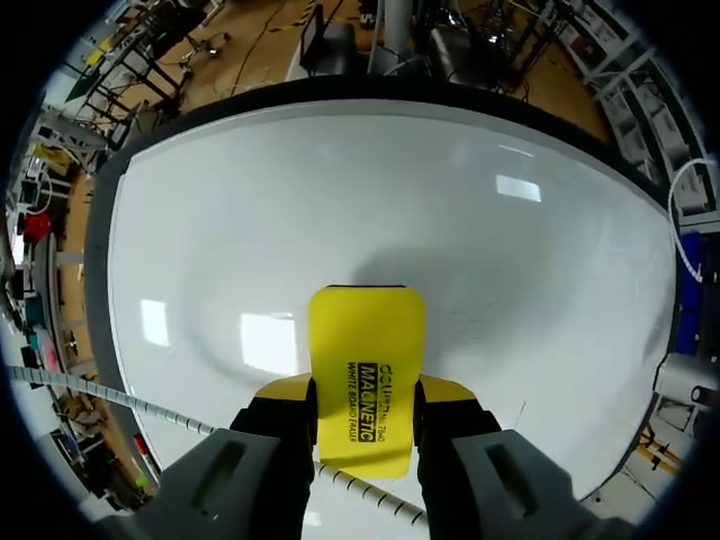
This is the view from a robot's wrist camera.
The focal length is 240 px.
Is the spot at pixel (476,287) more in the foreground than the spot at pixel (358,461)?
no
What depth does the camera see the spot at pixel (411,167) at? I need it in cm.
14.6 cm
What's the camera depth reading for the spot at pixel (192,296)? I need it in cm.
15.4 cm
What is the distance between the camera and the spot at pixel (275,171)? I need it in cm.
15.0 cm
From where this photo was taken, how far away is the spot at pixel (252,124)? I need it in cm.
14.9 cm
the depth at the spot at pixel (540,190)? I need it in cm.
14.2 cm
